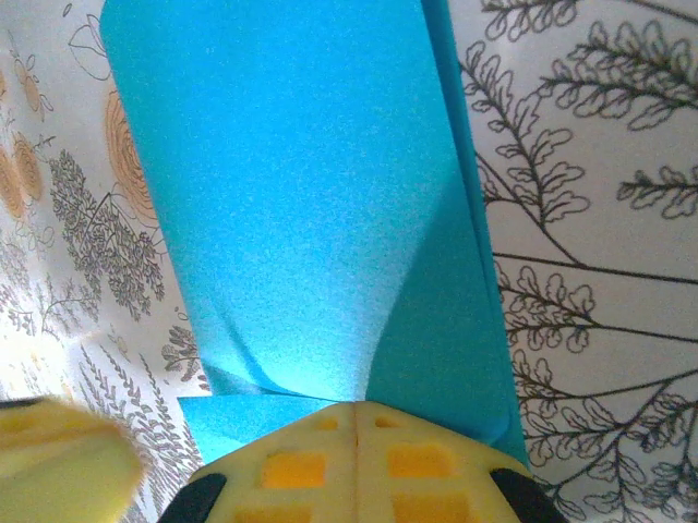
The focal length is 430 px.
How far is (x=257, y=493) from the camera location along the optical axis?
59 mm

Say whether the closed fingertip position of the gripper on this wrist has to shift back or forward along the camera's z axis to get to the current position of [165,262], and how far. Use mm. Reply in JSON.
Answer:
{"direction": "forward", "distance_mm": 37}

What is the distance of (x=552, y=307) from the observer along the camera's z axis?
2.38 inches

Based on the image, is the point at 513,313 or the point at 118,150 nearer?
the point at 513,313

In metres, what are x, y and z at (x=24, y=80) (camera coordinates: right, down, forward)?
(-0.124, -0.069, 0.160)

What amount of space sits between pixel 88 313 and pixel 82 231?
0.044m

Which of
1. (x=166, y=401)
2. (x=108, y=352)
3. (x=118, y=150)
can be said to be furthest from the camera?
(x=108, y=352)

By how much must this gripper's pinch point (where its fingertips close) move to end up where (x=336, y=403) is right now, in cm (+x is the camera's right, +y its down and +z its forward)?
(-0.4, -0.6, -0.5)

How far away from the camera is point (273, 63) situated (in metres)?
0.079

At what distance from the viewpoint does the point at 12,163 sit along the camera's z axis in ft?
0.652

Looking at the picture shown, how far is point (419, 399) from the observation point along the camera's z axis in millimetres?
80

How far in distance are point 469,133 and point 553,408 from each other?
43mm

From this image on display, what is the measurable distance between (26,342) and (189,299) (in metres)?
0.251

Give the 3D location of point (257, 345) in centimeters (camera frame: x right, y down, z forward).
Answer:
(-2.4, 2.2, 11.0)

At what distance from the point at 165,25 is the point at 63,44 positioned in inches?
2.41

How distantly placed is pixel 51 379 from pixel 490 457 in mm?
311

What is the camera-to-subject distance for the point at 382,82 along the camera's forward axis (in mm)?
66

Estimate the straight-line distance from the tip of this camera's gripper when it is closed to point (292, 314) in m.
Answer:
0.028

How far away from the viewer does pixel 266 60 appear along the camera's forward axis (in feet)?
0.262

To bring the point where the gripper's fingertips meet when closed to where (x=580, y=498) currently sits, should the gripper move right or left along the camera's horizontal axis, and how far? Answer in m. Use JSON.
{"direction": "right", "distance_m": 0.035}

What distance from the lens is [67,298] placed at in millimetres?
205

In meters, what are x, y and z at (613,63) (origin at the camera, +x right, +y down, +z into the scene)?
(0.030, -0.023, 0.048)

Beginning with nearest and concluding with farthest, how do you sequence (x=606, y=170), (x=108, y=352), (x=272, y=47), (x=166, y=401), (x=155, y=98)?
1. (x=606, y=170)
2. (x=272, y=47)
3. (x=155, y=98)
4. (x=166, y=401)
5. (x=108, y=352)

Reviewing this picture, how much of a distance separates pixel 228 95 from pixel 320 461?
7.3cm

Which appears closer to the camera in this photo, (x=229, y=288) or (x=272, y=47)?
(x=272, y=47)

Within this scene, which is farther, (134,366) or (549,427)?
(134,366)

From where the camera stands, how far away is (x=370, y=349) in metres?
0.084
